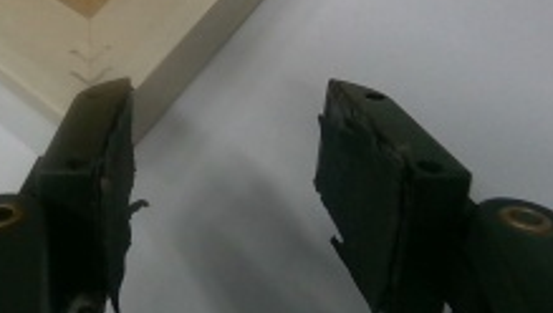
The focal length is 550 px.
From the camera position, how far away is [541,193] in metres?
0.130

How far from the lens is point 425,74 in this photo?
141 millimetres

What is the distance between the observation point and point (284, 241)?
4.89 inches

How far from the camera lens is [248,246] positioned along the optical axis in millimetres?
123

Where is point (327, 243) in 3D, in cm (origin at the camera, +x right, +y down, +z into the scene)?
(1.0, 1.8, 12.4)

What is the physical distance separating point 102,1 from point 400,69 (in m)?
0.080

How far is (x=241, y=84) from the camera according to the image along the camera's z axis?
140 mm

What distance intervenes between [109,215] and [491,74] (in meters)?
0.103

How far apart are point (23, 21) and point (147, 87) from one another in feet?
0.125

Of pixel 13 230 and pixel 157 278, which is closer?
pixel 13 230

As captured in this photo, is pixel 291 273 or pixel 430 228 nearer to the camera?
pixel 430 228

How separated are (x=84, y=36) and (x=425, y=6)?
0.292 ft

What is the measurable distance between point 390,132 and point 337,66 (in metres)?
0.063

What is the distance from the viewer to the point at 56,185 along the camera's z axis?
0.227 feet

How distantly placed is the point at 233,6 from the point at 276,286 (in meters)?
0.064

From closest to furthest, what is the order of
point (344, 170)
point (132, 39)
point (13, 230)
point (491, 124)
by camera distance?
point (13, 230), point (344, 170), point (132, 39), point (491, 124)

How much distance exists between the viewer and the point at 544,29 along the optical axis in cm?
14.7

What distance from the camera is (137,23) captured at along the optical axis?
0.115 meters

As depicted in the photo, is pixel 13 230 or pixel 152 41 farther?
pixel 152 41

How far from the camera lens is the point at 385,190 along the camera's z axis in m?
0.079

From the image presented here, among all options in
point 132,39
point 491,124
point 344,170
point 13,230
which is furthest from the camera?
point 491,124

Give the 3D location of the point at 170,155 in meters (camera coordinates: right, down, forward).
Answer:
(-0.026, 0.000, 0.132)

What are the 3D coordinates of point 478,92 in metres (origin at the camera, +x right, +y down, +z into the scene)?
(0.047, -0.016, 0.140)
